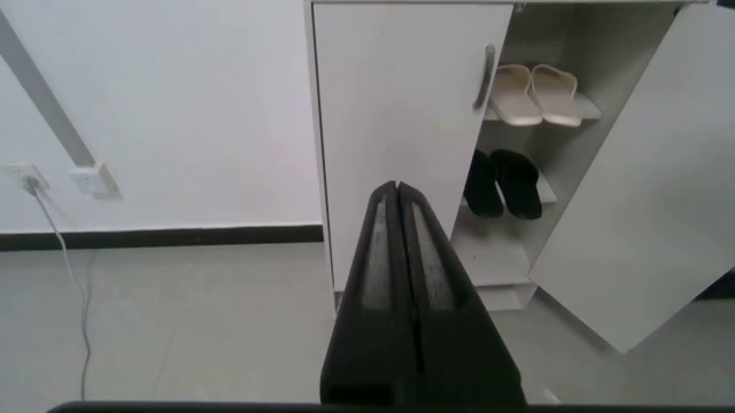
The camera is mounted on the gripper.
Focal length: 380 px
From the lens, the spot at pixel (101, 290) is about 114.8 cm away.
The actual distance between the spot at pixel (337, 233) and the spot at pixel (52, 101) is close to 74.4 cm.
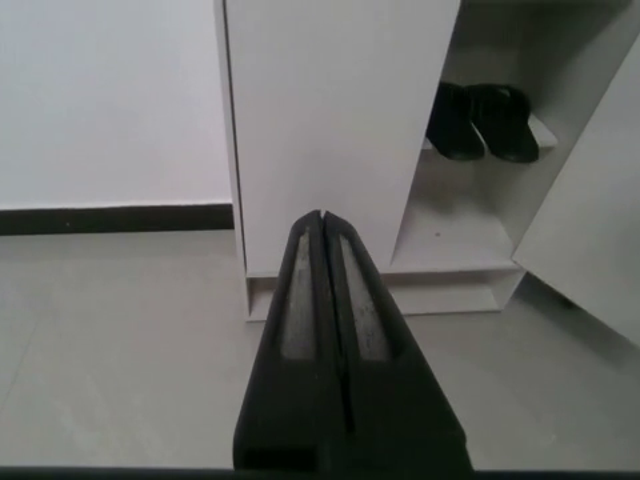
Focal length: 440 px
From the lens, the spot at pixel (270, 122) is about 59.4 cm away.
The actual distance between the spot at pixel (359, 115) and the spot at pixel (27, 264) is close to 88.2 cm.
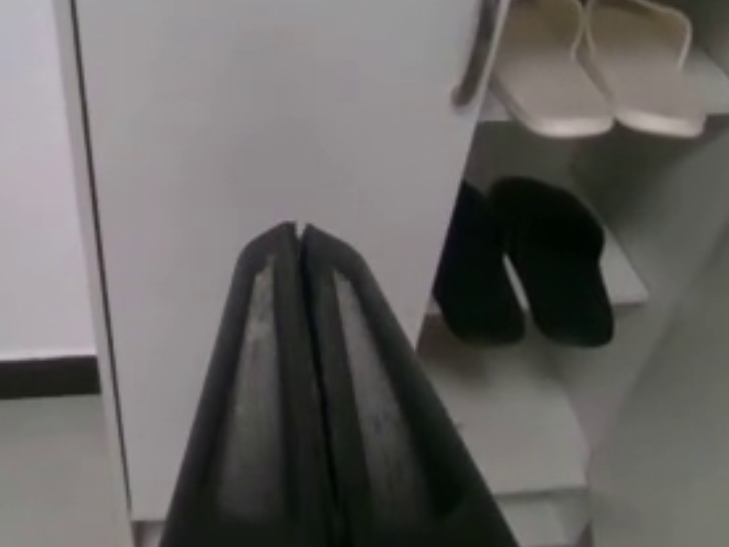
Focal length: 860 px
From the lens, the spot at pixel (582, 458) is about 108.7 cm away.
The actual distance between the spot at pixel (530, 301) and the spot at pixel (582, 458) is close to 27.3 cm.
